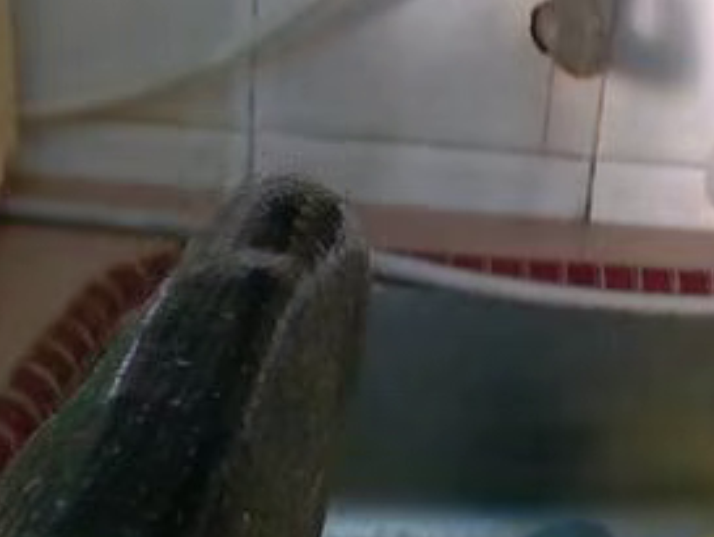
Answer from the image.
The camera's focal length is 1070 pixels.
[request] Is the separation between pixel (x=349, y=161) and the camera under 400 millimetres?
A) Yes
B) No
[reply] B) No
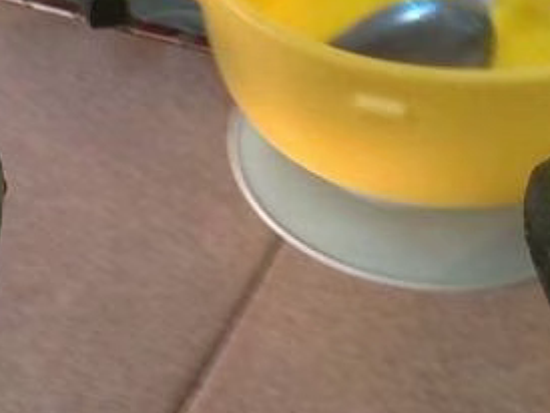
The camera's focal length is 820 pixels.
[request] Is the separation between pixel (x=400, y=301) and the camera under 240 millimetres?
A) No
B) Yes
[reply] B) Yes
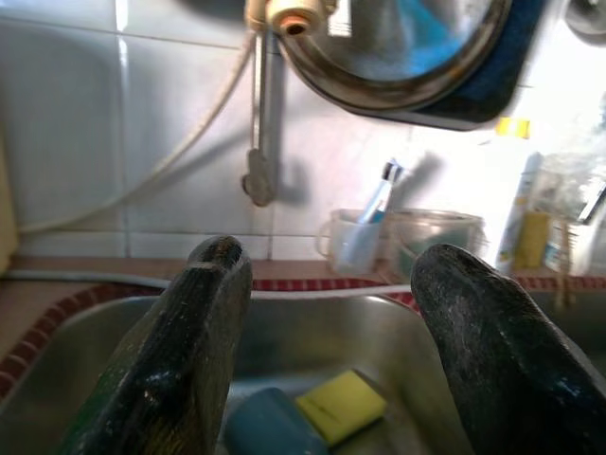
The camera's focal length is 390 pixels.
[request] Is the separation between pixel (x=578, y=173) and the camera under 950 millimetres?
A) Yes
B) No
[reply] A) Yes
